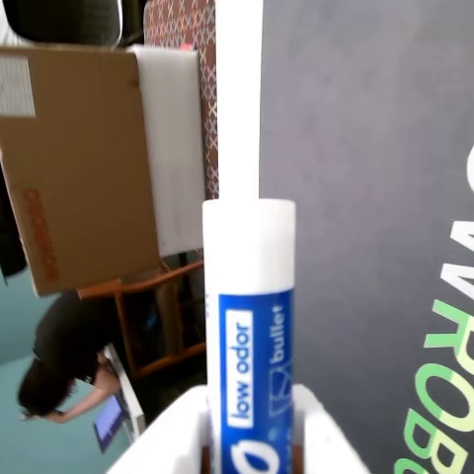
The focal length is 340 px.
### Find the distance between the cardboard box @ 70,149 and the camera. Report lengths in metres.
0.524 m

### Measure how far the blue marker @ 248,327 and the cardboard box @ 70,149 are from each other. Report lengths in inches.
21.9 in

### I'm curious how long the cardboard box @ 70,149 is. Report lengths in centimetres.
37.7 cm

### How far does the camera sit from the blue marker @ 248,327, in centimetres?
8.1 cm

